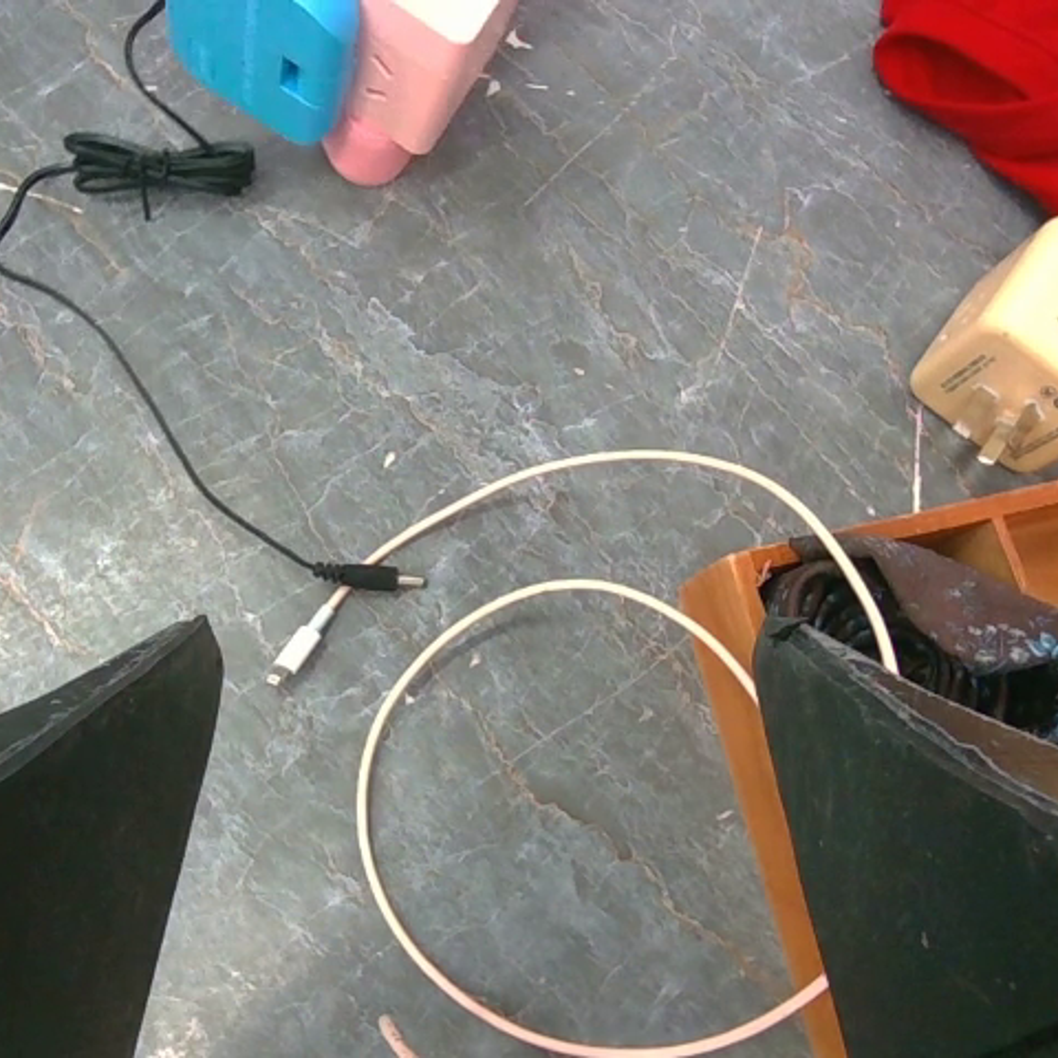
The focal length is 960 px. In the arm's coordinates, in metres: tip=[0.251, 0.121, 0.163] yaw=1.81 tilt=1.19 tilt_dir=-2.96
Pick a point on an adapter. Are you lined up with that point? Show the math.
Adapter: at (1054, 342)
Where the gripper would land if it went straight down: (419, 732)
Offset right in the image ~ 0.193 m
Offset up in the image ~ 0.117 m
Image right, in the arm's axes = (cos(yaw), sin(yaw)) = (cos(1.81), sin(1.81)) = (-0.237, 0.972)
Image up, in the arm's axes = (-sin(yaw), cos(yaw)) = (-0.972, -0.237)
Move = offset right * image right + offset up * image up = 0.193 * (-0.237, 0.972) + 0.117 * (-0.972, -0.237) = (-0.159, 0.160) m
Target = tip + move = (0.251, 0.121) + (-0.159, 0.160) = (0.092, 0.281) m
Length of the move = sqrt((-0.159)**2 + 0.160**2) = 0.226 m
Lined up (within 0.02 m)? 0.226 >= 0.02, so no
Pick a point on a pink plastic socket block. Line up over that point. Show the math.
Pink plastic socket block: at (426, 87)
Where the gripper would land if it went straight down: (419, 732)
Offset right in the image ~ -0.006 m
Offset up in the image ~ 0.190 m
Image right, in the arm's axes = (cos(yaw), sin(yaw)) = (cos(1.81), sin(1.81)) = (-0.237, 0.972)
Image up, in the arm's axes = (-sin(yaw), cos(yaw)) = (-0.972, -0.237)
Move = offset right * image right + offset up * image up = -0.006 * (-0.237, 0.972) + 0.190 * (-0.972, -0.237) = (-0.183, -0.051) m
Target = tip + move = (0.251, 0.121) + (-0.183, -0.051) = (0.068, 0.070) m
Length of the move = sqrt((-0.183)**2 + (-0.051)**2) = 0.190 m
Already lined up (within 0.02 m)? 0.190 >= 0.02, so no
